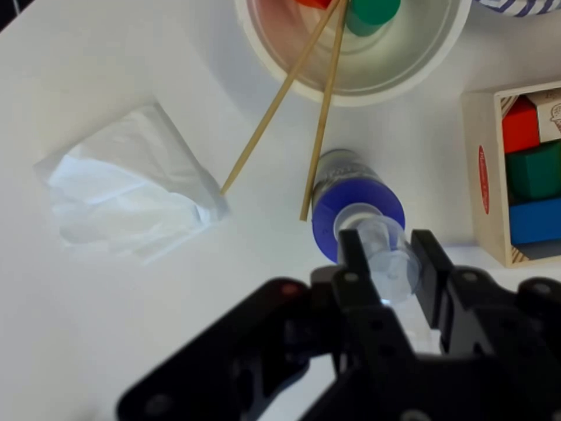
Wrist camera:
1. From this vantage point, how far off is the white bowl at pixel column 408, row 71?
I'd estimate 29.6 cm.
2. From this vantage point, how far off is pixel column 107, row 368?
I'd estimate 42.0 cm.
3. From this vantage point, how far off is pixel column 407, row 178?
I'd estimate 36.2 cm.
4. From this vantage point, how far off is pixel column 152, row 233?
I'd estimate 37.7 cm.
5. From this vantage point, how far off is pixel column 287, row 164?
I'd estimate 36.3 cm.
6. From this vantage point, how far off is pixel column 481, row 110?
I'd estimate 31.1 cm.
